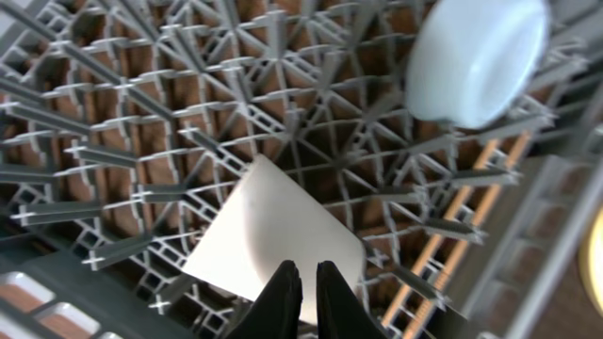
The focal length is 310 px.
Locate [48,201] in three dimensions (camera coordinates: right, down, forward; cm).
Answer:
(-22.8, 2.8, 27.0)

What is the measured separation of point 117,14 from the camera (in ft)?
0.96

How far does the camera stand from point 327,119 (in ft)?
0.97

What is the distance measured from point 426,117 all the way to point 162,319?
286 mm

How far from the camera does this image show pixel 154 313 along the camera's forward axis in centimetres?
26.6

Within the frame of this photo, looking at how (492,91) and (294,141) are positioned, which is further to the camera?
(294,141)

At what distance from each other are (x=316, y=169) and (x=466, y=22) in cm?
16.7

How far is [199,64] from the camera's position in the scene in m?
0.27

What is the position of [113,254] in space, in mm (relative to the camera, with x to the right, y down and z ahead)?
(-135, 60, 215)

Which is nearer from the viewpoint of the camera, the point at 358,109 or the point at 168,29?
the point at 168,29

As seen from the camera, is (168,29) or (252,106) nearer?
(168,29)

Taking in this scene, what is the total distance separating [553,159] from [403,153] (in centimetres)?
12.6

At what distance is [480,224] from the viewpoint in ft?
0.97

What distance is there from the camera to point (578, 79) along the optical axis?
30.1cm

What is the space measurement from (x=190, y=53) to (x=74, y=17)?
14.1cm

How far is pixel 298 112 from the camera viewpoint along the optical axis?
0.29 metres

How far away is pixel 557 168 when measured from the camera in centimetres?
25.8

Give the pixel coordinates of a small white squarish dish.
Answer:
(268, 226)
